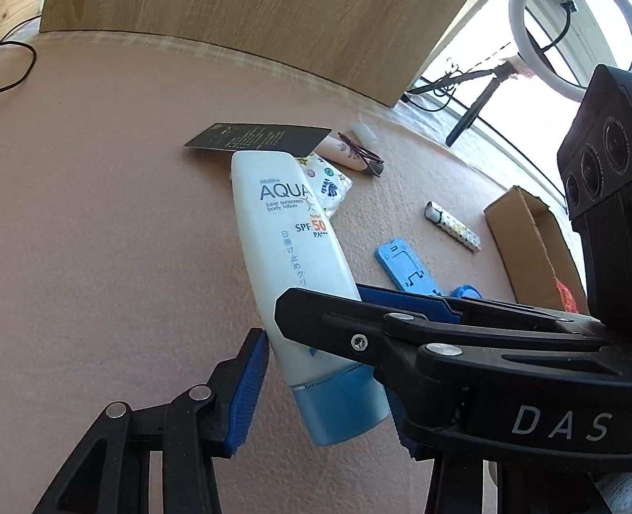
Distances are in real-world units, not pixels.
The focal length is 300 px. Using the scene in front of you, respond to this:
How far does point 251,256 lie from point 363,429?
0.280ft

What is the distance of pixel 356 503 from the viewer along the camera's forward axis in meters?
0.134

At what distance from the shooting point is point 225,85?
0.253 m

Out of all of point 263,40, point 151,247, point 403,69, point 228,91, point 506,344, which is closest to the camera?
point 506,344

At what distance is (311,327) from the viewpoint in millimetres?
93

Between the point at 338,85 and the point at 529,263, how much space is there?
34.0 cm

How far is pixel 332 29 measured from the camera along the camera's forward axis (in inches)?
11.41

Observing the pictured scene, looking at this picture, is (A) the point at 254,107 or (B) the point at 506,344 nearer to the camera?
(B) the point at 506,344

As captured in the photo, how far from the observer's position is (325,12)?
271 millimetres

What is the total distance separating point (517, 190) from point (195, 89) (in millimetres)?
392

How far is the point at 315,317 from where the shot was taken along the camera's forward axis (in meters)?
0.093

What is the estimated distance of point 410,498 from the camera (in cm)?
14.7

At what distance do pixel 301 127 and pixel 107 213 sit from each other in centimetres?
15.1

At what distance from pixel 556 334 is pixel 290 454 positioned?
0.142 metres

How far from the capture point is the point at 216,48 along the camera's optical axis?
282 millimetres

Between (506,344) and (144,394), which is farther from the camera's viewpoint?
(144,394)

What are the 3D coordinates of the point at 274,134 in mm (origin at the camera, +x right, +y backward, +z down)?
(-31, -201, -89)

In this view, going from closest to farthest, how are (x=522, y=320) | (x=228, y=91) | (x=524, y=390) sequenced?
(x=524, y=390) < (x=522, y=320) < (x=228, y=91)

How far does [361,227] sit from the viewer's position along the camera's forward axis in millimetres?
240

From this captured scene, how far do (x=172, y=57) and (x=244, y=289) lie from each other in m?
0.274

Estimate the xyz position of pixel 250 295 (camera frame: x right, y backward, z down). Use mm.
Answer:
(-39, -172, 23)

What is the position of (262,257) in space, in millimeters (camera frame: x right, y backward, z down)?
(-22, -121, 0)

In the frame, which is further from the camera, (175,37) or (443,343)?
(175,37)
